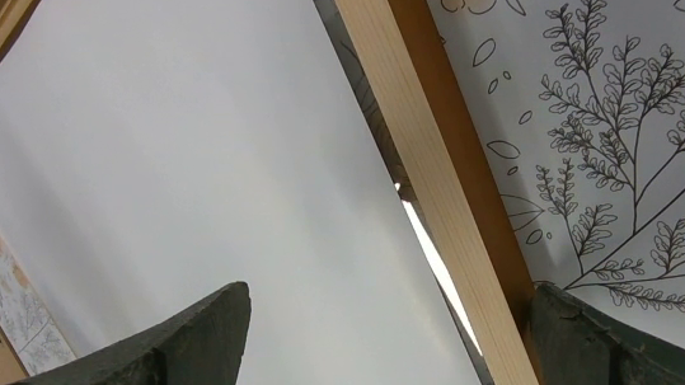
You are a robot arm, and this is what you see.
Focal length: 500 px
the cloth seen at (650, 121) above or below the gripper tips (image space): above
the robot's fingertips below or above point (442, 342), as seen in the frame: above
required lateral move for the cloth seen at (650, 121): right
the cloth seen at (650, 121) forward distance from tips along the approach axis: 1.9 centimetres
